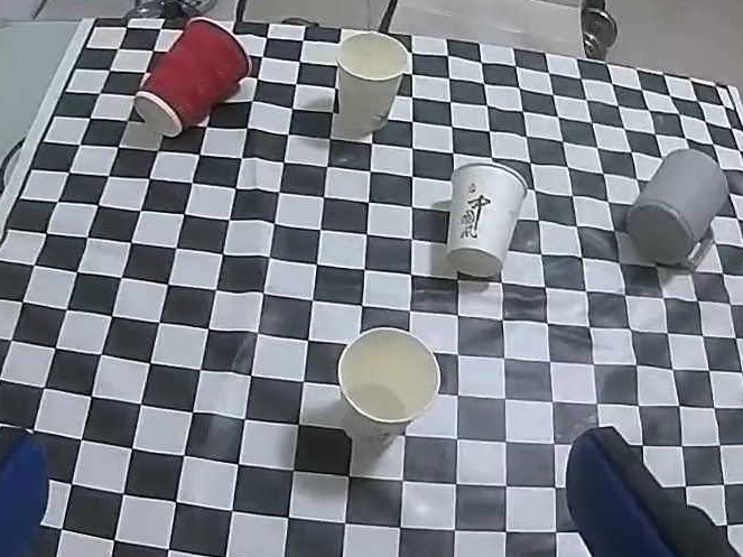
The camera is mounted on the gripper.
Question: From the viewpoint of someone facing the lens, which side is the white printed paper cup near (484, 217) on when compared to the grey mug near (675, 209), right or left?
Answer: right

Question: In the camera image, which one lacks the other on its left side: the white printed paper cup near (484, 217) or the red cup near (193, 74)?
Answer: the red cup

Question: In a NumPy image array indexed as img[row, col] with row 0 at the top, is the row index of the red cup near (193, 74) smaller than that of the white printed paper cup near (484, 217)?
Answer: yes

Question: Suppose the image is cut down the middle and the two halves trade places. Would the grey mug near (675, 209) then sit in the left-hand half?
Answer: yes

